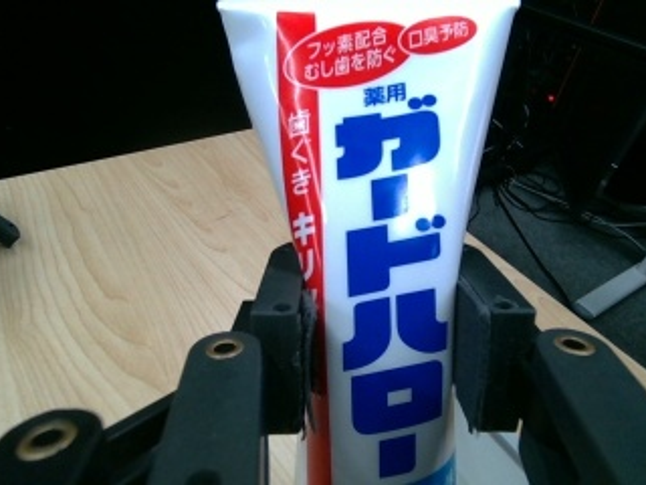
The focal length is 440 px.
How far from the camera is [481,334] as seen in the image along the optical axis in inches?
2.90

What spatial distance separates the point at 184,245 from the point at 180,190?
0.294ft

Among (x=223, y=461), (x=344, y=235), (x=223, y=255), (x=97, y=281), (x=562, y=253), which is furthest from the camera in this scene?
(x=562, y=253)

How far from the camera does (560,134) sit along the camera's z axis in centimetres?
185.3

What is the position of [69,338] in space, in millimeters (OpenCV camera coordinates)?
(-190, 72, 333)

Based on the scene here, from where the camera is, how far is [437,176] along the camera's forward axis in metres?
0.077

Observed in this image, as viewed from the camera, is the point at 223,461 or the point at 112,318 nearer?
the point at 223,461

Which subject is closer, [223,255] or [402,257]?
[402,257]

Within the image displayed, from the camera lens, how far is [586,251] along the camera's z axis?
1.575 m

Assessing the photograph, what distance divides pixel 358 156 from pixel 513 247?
164.2 cm

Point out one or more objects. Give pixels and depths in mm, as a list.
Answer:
- white toothpaste tube [384,203]: 78 mm

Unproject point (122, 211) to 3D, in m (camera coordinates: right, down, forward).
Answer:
(-0.202, -0.032, 0.447)

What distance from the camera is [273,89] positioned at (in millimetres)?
75

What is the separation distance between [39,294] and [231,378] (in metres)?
0.369

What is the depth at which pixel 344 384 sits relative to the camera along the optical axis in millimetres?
86

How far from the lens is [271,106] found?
0.248 ft

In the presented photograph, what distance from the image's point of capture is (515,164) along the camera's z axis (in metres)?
1.883

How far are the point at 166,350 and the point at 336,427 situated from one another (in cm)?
27.7
